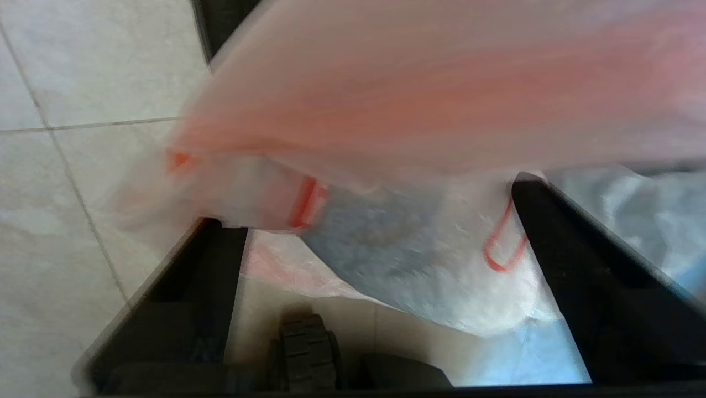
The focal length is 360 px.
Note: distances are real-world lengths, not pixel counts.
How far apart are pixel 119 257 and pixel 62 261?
5.2cm

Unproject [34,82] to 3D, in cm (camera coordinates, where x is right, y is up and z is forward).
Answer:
(-25.9, 9.4, 29.2)

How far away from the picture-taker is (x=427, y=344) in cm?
60.3

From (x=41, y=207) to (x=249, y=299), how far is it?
0.237 meters

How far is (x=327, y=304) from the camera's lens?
1.658 feet

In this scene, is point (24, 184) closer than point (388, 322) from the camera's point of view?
Yes

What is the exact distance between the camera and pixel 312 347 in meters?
0.403

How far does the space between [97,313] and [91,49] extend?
11.45 inches

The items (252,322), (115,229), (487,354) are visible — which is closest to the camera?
(115,229)

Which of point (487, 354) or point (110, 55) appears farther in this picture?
point (487, 354)

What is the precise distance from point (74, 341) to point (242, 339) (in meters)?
0.192

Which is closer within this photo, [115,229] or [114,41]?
[114,41]

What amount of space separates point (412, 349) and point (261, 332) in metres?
0.261

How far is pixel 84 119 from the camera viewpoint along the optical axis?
31.4 centimetres

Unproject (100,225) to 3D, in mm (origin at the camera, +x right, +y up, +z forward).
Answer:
(-257, -27, 364)

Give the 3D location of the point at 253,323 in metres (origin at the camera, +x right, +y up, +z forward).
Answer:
(-0.134, -0.167, 0.480)

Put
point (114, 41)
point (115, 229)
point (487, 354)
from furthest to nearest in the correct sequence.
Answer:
point (487, 354) → point (115, 229) → point (114, 41)

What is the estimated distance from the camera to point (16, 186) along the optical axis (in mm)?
326

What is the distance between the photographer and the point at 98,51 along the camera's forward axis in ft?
0.964

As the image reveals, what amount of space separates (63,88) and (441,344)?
611 mm

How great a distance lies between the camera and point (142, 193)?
35.8cm

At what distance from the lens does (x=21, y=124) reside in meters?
0.304

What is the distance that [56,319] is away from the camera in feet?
1.310
